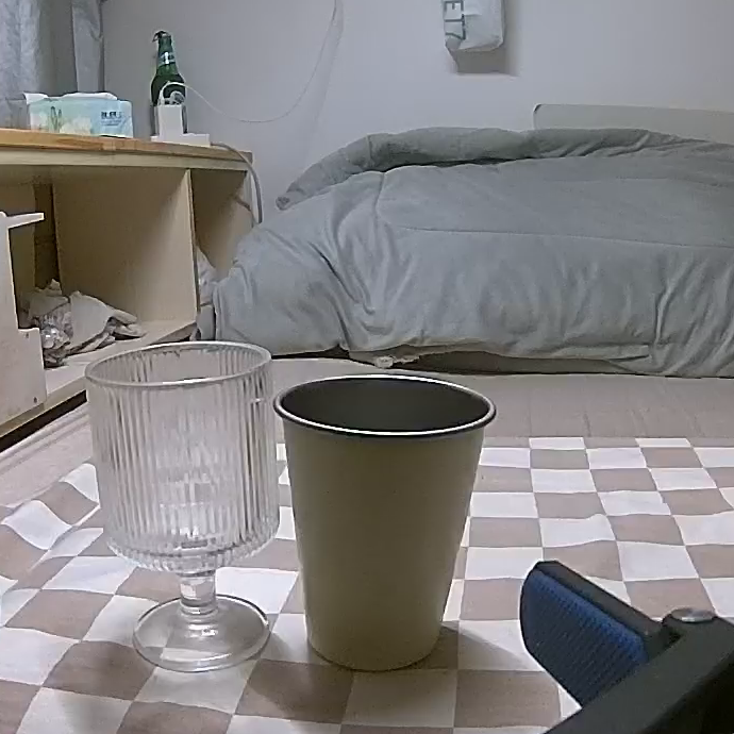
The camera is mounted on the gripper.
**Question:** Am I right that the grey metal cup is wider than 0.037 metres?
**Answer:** yes

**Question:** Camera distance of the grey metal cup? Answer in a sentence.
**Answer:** The image puts the grey metal cup at a depth of 0.269 metres.

